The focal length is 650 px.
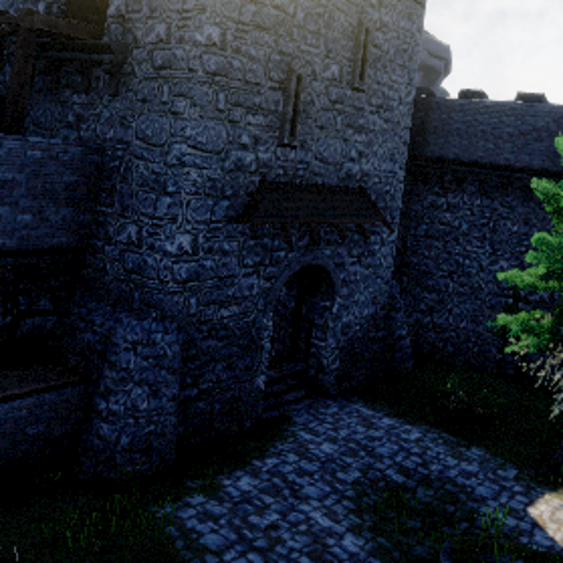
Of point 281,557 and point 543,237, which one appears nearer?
point 281,557

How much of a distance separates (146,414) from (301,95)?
28.3ft

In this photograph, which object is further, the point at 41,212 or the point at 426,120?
the point at 426,120

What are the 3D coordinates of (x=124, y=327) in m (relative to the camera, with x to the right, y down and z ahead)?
(-3.37, 0.86, 16.10)

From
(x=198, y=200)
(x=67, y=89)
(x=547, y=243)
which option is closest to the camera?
(x=547, y=243)

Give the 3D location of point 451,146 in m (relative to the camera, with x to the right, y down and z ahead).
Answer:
(6.93, -5.48, 25.34)

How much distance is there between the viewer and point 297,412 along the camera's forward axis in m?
19.6

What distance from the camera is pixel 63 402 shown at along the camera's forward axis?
1631 centimetres

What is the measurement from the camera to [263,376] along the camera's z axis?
1891 cm

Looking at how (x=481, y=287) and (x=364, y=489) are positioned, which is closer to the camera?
(x=364, y=489)

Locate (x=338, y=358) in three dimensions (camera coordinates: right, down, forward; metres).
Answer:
(1.92, 2.27, 21.41)

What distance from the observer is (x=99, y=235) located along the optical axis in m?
17.6

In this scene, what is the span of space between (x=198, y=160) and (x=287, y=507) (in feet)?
25.3

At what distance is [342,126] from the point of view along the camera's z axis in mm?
19298

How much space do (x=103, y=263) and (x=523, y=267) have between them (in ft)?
49.9

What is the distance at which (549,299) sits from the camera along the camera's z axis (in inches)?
934

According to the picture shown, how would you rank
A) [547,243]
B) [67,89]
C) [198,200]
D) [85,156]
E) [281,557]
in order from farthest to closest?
[67,89] → [85,156] → [198,200] → [547,243] → [281,557]

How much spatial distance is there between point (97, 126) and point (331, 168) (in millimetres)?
6513

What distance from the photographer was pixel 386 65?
2029 cm

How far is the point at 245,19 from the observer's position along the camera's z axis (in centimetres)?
1558

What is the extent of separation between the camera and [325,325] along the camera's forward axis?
21.2 meters

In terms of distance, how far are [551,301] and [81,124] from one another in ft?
56.4

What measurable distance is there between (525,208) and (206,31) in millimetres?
14757
